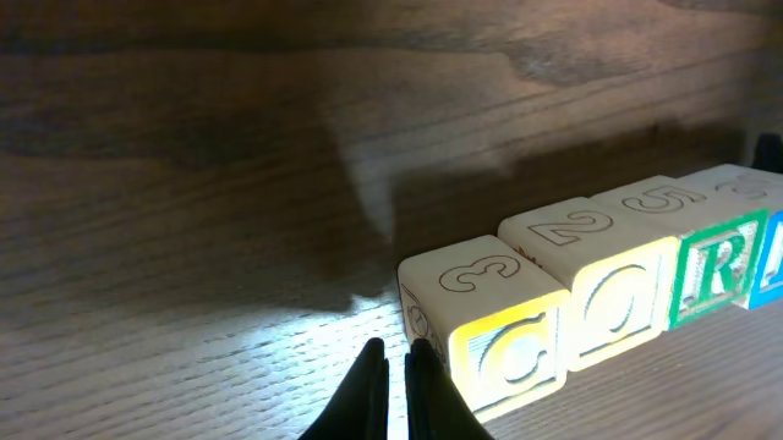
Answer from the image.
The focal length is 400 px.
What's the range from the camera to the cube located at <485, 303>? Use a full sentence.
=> The distance from the camera to the cube located at <485, 303> comes out to 8.3 centimetres.
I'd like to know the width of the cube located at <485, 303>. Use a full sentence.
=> The cube located at <485, 303> is approximately 3.0 centimetres in width.
